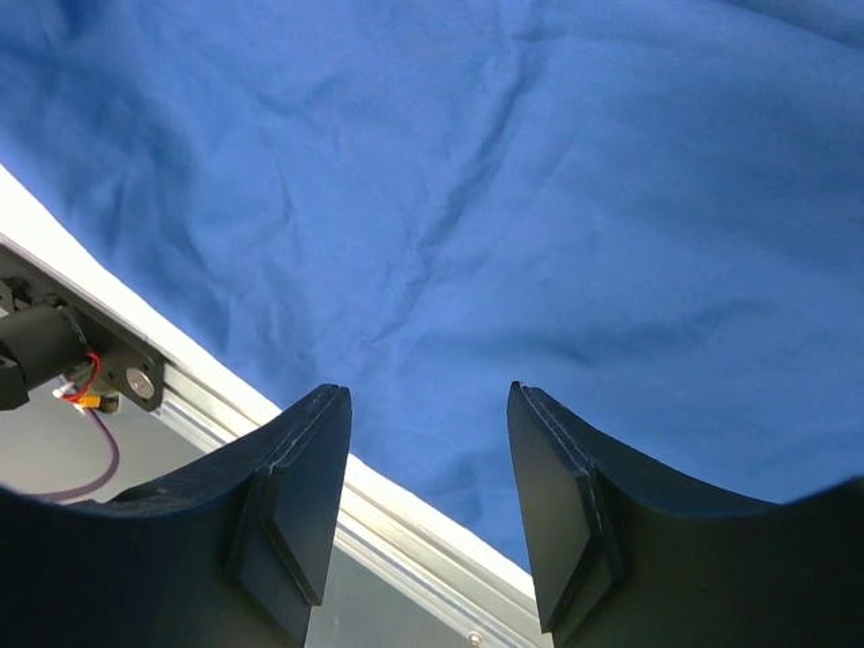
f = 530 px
Find the left/right offset of the cloth near (540, 203) relative to the tips of the gripper.
A) 0.053 meters to the right
B) 0.053 meters to the left
A)
